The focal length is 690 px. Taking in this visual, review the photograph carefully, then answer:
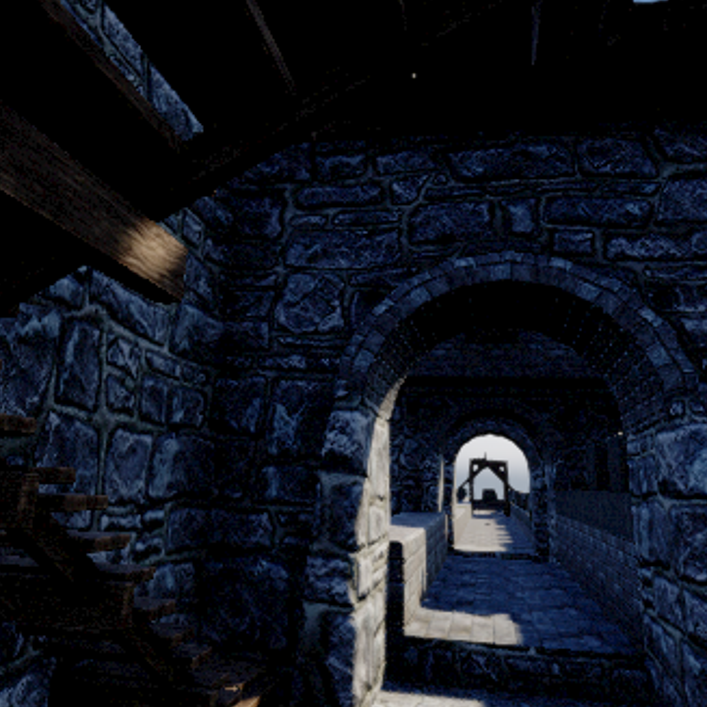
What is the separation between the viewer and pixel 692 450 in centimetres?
622

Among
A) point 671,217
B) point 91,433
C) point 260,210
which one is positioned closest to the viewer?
point 91,433

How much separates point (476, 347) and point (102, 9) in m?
14.6

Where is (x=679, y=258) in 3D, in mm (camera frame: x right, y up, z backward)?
(3144, 966, -6746)

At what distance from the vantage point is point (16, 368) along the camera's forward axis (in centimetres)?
418

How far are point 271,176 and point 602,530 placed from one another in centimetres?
719

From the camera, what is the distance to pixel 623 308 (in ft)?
21.9

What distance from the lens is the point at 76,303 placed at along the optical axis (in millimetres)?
4775

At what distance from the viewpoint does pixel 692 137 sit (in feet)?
22.7

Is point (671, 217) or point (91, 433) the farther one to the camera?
point (671, 217)

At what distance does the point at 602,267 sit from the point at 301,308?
3.06 m

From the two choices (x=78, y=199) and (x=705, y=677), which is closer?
(x=78, y=199)

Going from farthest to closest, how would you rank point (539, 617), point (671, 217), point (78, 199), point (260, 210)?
point (539, 617) > point (260, 210) > point (671, 217) > point (78, 199)

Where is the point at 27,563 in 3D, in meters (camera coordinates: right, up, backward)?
(-1.74, -1.08, -3.79)

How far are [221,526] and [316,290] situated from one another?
2536mm

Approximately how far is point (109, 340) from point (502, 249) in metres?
3.97

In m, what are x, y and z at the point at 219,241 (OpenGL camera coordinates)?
(-1.46, 1.25, -7.30)

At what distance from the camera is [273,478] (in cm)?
708

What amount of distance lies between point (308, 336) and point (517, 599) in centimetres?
682

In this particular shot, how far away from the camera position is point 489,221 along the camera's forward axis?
7.13 m

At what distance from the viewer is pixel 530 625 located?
961cm

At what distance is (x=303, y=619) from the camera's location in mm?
6589

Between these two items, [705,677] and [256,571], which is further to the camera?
[256,571]
